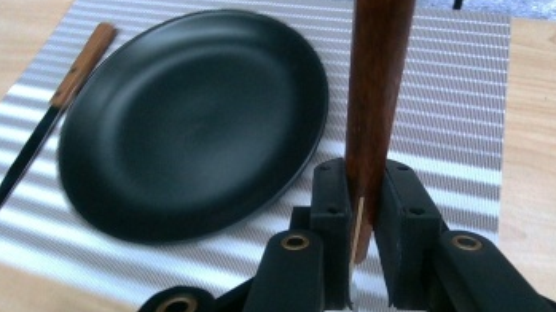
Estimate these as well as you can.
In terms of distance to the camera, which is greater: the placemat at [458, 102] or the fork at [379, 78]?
The placemat.
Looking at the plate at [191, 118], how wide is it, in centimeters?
21.3cm.
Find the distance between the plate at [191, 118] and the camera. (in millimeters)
287mm.
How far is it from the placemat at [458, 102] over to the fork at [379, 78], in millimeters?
219mm.
